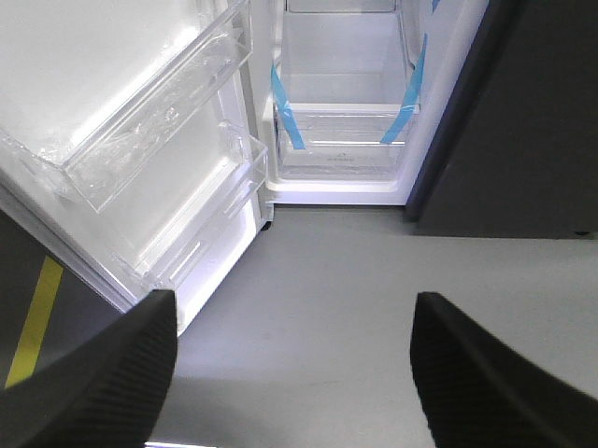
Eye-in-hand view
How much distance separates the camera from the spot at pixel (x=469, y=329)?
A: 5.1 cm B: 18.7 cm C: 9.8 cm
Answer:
C
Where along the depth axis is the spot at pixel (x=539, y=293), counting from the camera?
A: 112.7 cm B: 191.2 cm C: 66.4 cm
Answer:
A
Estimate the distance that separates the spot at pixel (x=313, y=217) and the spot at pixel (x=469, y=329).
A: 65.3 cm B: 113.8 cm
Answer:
B
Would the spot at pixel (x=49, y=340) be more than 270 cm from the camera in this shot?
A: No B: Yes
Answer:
A
